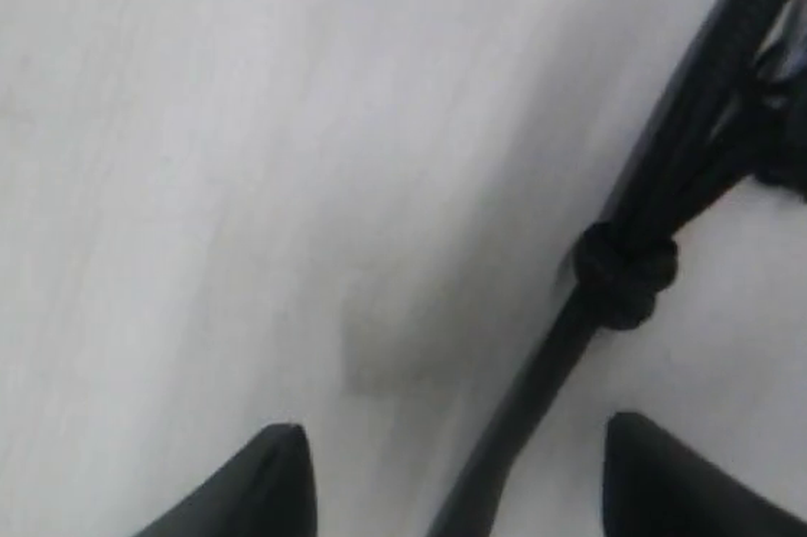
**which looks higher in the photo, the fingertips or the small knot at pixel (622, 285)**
The small knot at pixel (622, 285).

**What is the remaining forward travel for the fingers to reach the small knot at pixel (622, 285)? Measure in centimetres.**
Approx. 1.3 centimetres.

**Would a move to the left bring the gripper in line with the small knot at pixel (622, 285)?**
no

